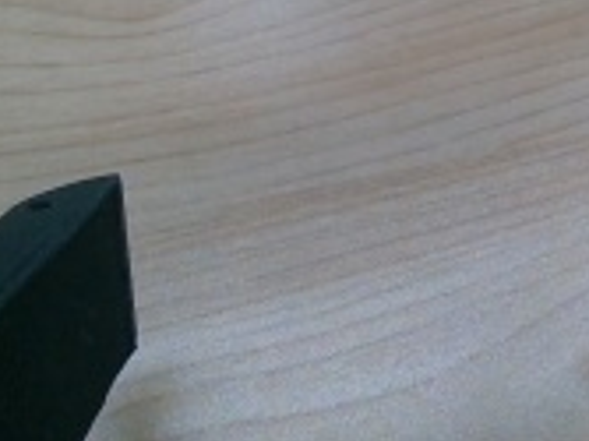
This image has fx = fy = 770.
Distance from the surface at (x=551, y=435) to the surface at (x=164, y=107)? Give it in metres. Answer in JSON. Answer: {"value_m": 0.087}
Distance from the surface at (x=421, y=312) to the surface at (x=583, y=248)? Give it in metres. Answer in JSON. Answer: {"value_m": 0.032}
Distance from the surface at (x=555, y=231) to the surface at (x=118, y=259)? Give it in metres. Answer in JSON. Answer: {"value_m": 0.077}
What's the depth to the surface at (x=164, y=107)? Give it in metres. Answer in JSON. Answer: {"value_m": 0.143}
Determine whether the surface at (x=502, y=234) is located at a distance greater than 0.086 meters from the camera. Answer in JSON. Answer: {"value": true}
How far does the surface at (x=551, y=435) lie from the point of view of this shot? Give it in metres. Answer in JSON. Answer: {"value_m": 0.112}
